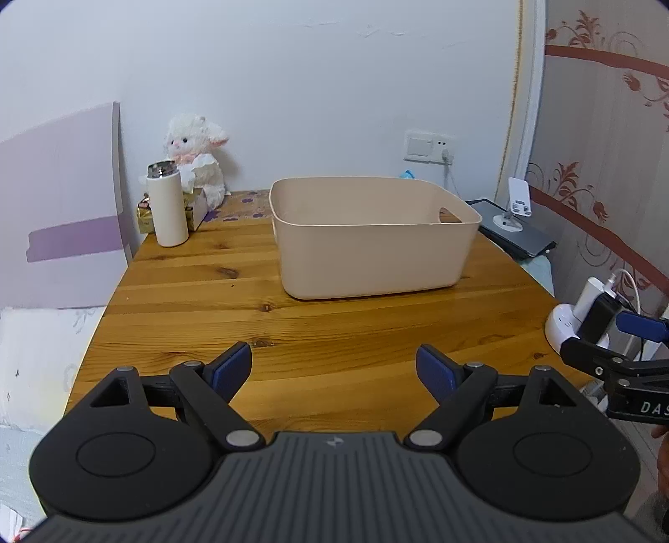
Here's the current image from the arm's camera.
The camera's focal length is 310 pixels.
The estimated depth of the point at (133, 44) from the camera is 485 mm.
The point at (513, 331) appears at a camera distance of 380 mm.
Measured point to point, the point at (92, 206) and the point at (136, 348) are 526 mm apart.
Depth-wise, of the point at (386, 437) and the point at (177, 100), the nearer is the point at (386, 437).
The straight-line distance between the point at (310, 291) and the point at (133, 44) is 748 mm.
